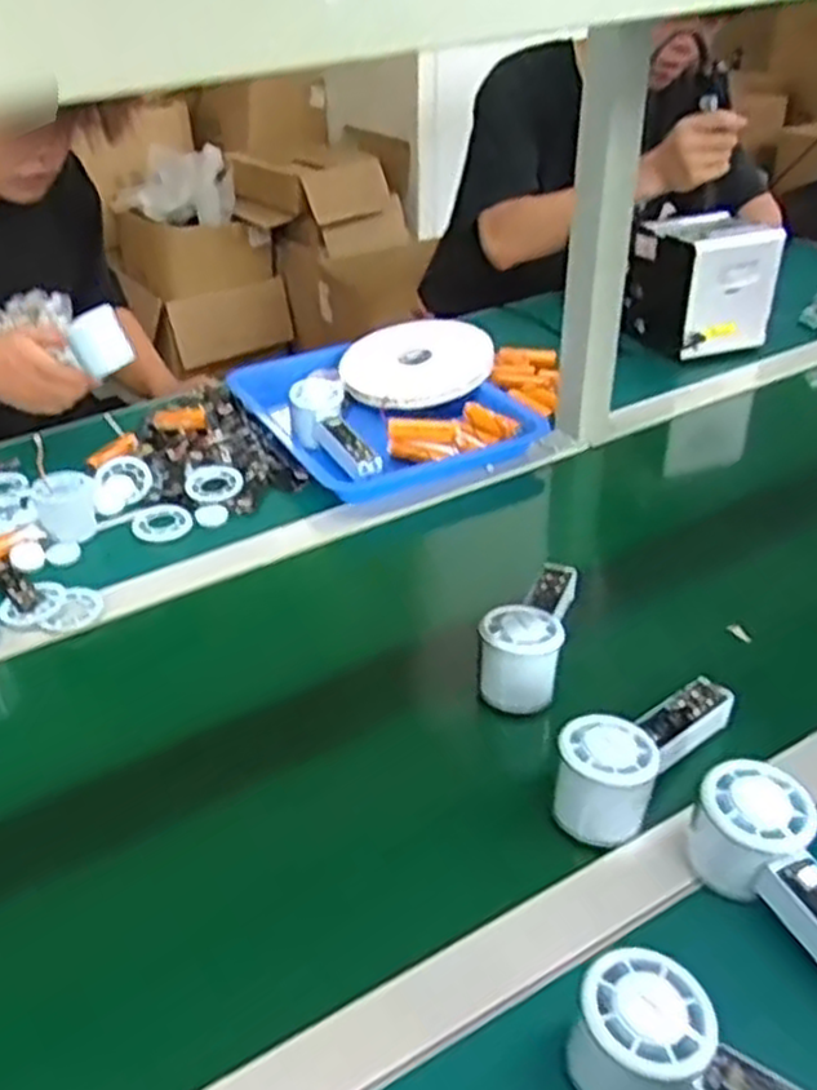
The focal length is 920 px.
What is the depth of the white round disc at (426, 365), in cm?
110.0
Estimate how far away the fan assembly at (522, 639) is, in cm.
70.6
